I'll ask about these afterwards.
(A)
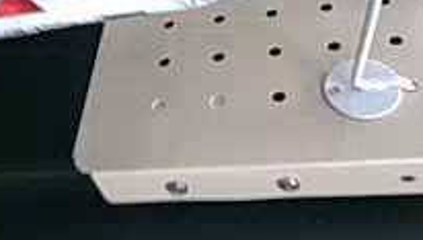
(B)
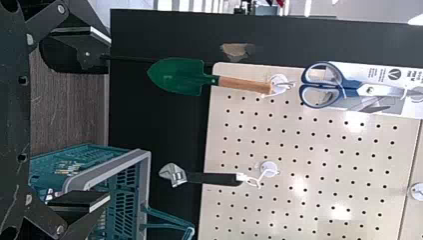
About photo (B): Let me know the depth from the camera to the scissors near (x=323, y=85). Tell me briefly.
Looks like 37.0 cm.
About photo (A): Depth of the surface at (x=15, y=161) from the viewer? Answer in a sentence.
Its depth is about 21.5 cm.
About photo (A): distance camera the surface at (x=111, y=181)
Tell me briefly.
20.6 cm.
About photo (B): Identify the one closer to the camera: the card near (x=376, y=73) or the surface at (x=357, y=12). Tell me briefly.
The card near (x=376, y=73).
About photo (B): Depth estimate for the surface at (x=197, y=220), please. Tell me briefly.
Estimated at 52.0 cm.
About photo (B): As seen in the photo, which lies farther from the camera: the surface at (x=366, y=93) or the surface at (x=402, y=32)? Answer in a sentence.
The surface at (x=402, y=32) lies farther out.
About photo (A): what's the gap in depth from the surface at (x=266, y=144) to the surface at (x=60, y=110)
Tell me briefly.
Roughly 3.4 cm farther from the camera.
